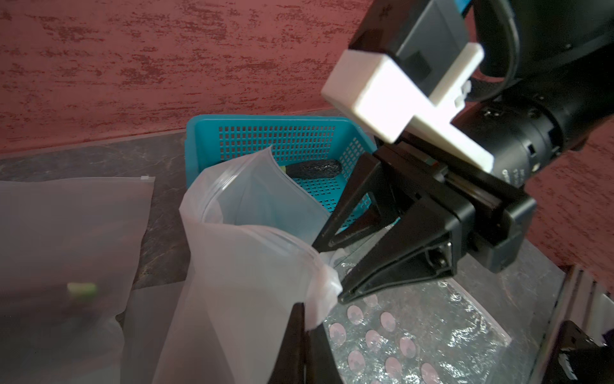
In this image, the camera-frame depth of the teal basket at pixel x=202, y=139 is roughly 14.9 inches.
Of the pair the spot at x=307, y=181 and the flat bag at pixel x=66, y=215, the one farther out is the spot at x=307, y=181.
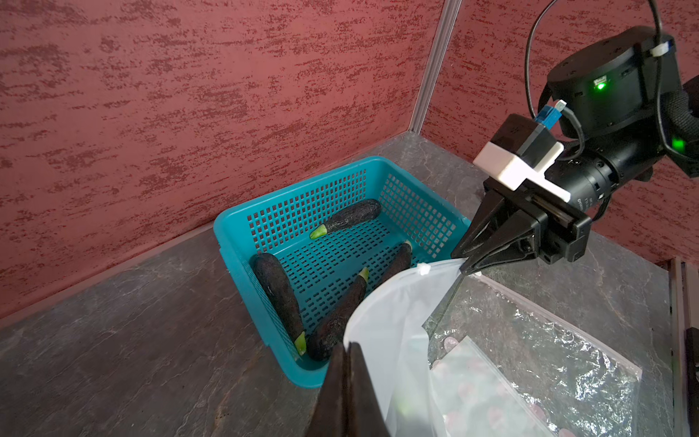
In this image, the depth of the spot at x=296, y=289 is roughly 16.0 inches.
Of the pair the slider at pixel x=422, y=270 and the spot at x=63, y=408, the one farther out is the spot at x=63, y=408.
